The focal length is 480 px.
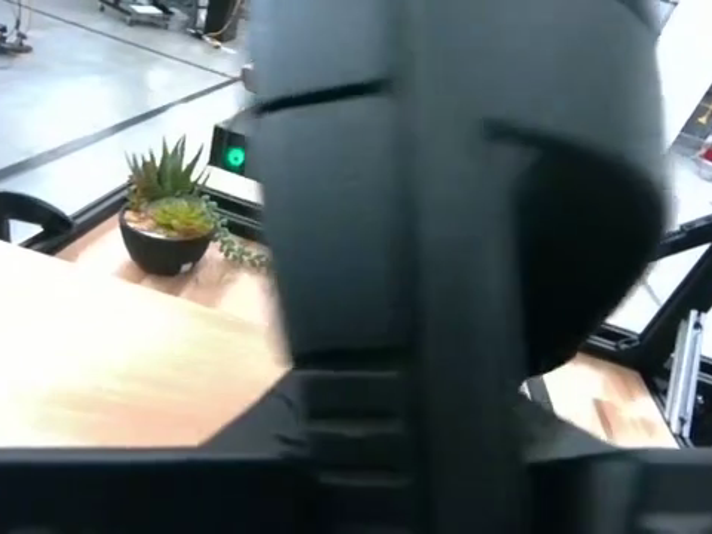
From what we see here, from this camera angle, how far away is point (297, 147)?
69 mm

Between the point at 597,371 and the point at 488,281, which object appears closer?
the point at 488,281

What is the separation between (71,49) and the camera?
3958mm

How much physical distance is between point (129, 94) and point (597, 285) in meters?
4.065

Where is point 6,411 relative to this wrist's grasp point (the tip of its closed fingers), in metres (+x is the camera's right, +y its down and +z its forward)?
(-0.153, 0.040, 0.085)

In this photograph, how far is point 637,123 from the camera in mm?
69

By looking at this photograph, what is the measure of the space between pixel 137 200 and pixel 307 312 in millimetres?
520

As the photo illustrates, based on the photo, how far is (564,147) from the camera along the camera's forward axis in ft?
0.215

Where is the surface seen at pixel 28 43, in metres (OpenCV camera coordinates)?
(-2.605, -1.778, 3.728)

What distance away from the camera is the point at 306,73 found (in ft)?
0.229

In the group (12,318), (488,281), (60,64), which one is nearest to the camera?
(488,281)

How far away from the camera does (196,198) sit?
0.547 m

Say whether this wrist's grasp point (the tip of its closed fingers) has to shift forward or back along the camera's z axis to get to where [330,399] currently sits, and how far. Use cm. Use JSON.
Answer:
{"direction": "back", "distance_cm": 4.5}

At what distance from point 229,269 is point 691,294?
1.891 ft

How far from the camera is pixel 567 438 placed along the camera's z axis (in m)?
0.062

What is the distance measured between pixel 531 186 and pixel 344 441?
43mm

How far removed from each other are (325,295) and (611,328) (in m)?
0.732

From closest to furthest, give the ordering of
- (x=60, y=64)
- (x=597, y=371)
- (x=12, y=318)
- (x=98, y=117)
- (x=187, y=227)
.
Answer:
(x=12, y=318), (x=187, y=227), (x=597, y=371), (x=98, y=117), (x=60, y=64)

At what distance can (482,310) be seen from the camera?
0.203 ft

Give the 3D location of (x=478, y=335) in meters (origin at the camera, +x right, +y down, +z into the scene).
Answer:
(0.015, 0.009, 0.061)

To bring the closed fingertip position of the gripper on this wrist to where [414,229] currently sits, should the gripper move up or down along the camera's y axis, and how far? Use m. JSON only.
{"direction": "up", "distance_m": 0.025}

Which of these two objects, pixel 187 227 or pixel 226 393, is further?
pixel 187 227

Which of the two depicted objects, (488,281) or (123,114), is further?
(123,114)

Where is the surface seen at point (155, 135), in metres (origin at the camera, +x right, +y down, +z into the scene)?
(-1.295, -0.845, 3.053)

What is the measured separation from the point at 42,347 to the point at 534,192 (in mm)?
244

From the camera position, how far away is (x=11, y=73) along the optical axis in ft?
10.579

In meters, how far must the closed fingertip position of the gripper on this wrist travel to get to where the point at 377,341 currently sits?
0.047
